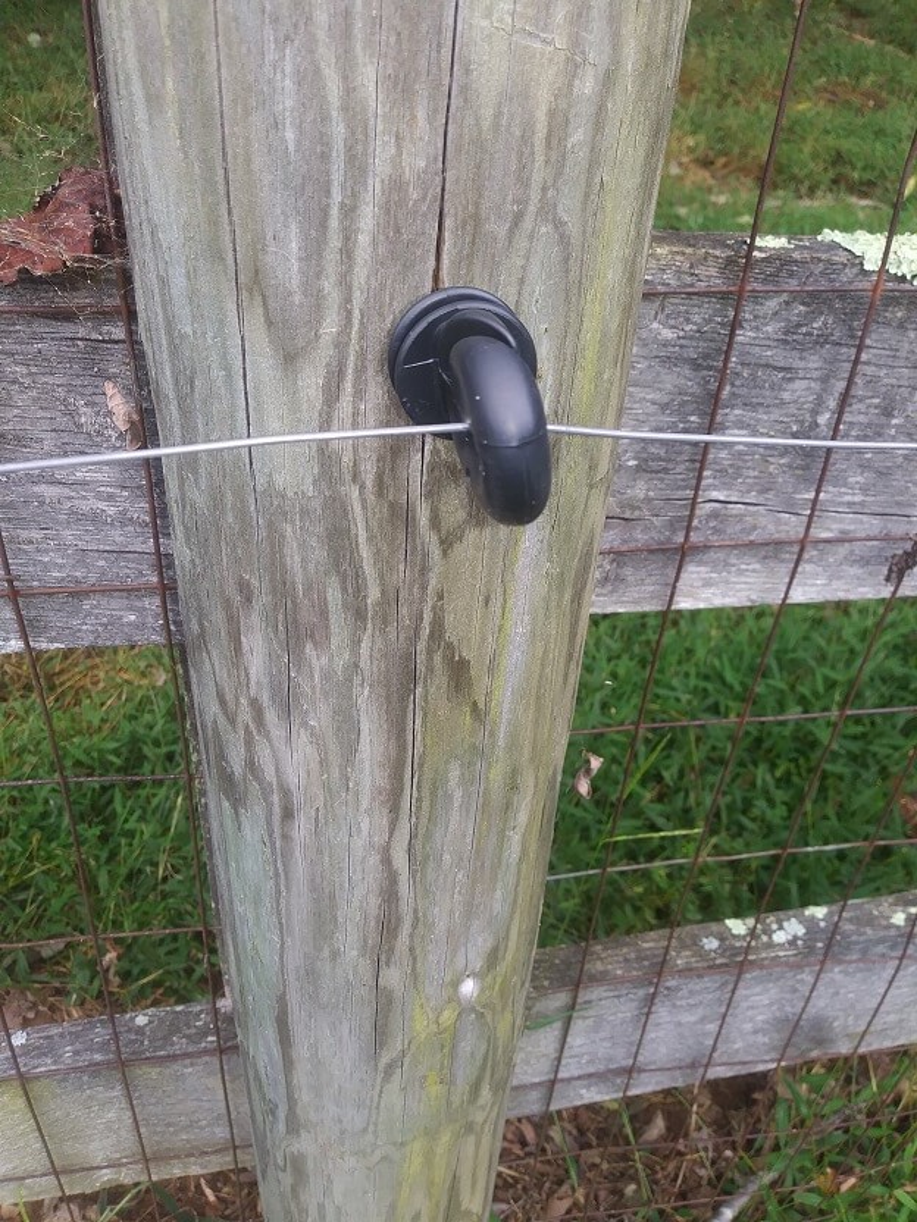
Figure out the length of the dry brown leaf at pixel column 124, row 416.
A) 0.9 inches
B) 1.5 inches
A)

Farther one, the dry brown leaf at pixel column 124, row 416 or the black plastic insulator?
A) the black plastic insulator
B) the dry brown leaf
B)

